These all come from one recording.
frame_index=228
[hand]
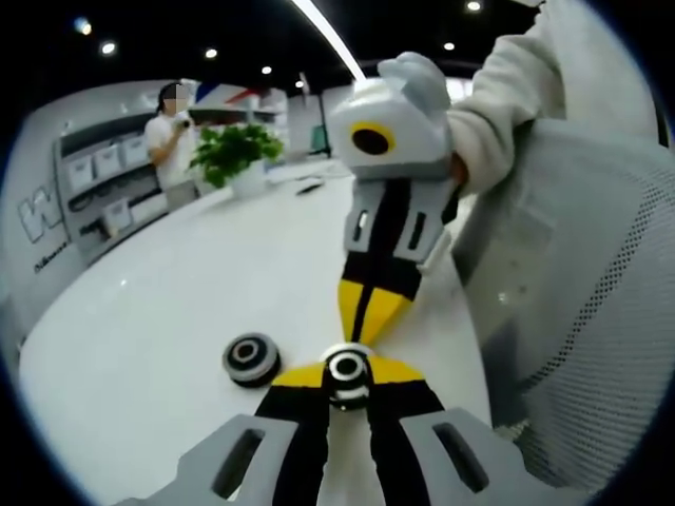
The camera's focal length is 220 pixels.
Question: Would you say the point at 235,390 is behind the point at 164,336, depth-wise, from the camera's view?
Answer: Nope.

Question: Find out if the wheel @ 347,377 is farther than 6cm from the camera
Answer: Yep.

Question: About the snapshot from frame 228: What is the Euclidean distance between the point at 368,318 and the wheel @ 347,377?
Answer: 4.0cm.

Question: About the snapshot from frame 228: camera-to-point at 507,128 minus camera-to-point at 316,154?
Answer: -177.7cm.

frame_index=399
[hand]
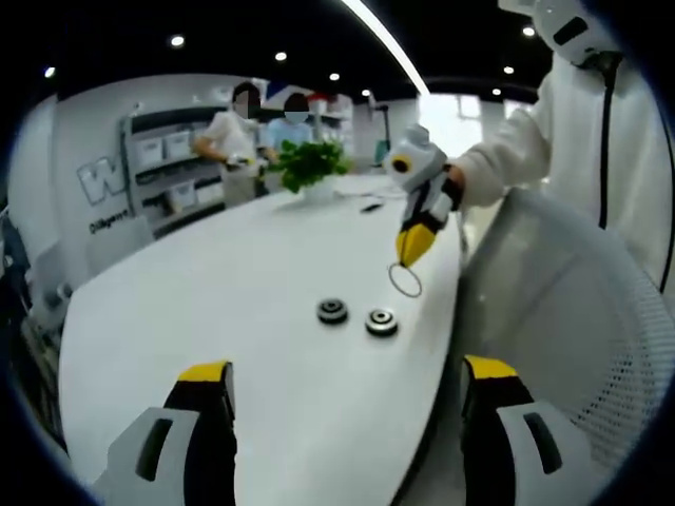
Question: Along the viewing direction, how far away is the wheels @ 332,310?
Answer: 29.7cm.

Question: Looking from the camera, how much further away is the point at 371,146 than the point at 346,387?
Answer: 447.0cm.

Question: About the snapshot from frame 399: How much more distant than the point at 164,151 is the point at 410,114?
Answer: 281.3cm.

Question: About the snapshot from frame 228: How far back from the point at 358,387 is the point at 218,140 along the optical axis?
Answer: 52.2cm.

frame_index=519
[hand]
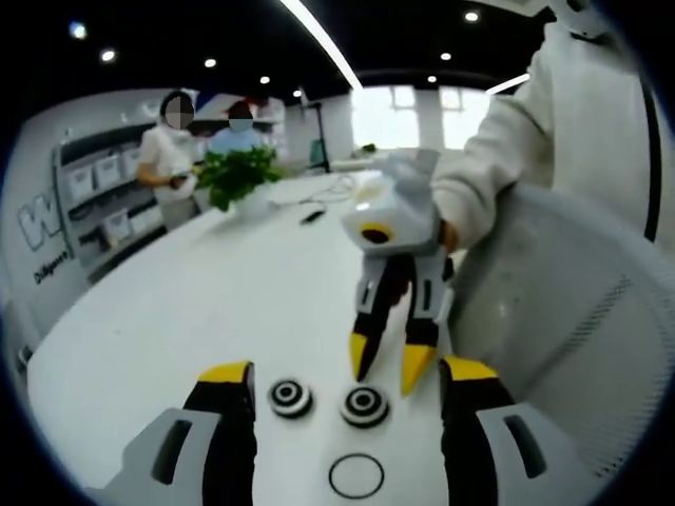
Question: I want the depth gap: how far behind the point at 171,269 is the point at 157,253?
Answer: 15.1cm.

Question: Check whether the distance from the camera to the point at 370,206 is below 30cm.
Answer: Yep.

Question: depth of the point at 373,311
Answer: 20.9cm.

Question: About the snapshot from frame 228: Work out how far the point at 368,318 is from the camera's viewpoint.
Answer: 13.7cm.

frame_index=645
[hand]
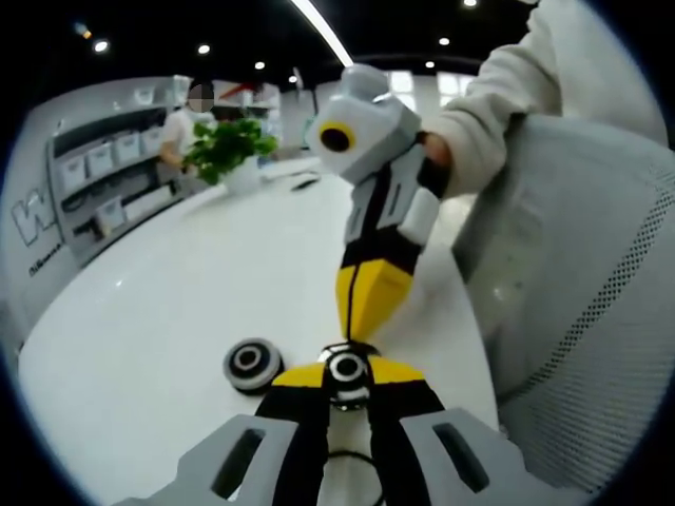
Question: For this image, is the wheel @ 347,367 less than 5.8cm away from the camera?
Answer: Nope.

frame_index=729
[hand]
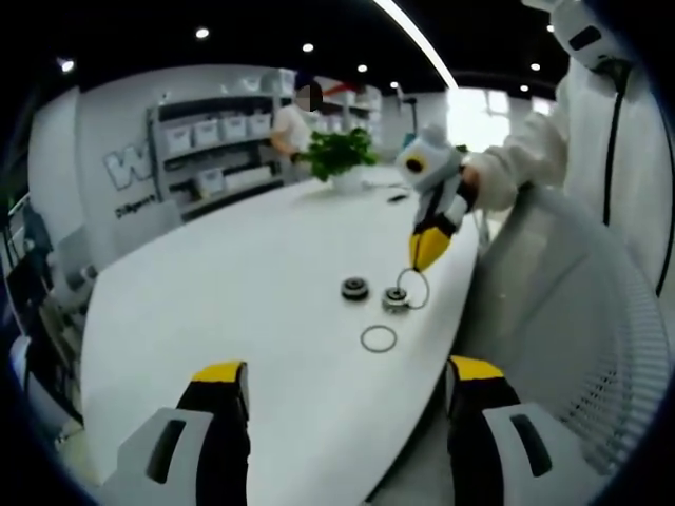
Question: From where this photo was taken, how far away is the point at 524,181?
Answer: 26.7cm.

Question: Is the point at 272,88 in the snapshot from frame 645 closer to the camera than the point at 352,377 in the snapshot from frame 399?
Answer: Nope.

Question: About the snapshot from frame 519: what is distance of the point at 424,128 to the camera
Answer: 414.5cm.

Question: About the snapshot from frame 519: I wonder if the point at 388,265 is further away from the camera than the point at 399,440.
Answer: Yep.

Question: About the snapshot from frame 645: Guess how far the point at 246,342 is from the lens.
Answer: 14.3cm.

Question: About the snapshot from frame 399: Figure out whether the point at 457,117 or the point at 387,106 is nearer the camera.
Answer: The point at 387,106.

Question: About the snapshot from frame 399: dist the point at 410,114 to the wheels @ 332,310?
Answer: 547.8cm.

